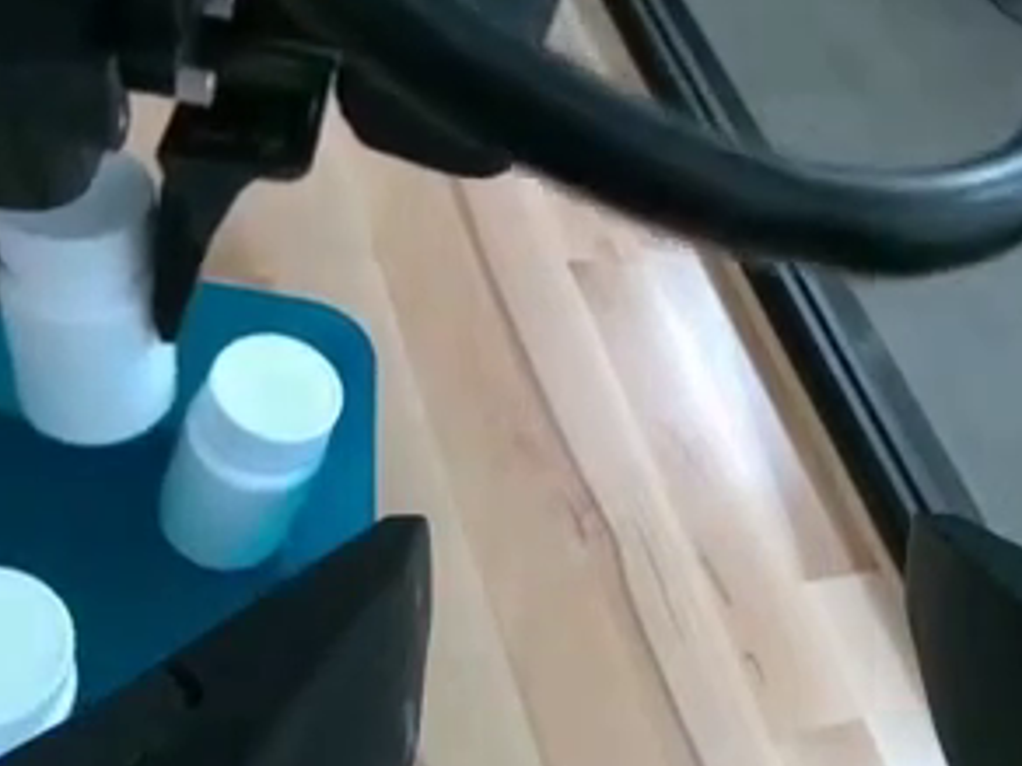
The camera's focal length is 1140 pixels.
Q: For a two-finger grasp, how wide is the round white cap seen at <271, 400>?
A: Roughly 3.4 centimetres.
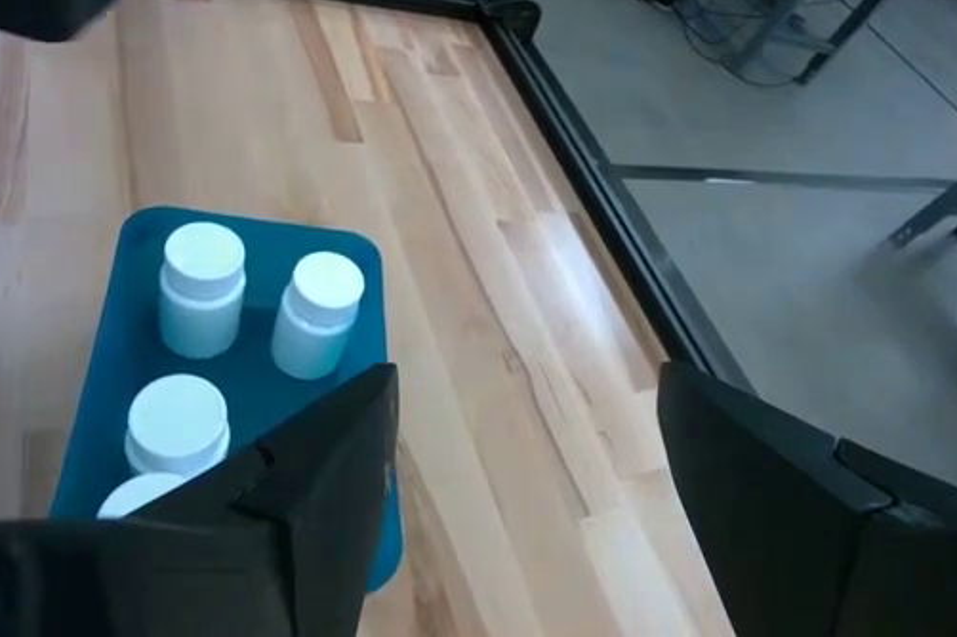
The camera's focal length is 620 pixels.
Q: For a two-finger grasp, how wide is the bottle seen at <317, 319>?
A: Roughly 3.7 centimetres.
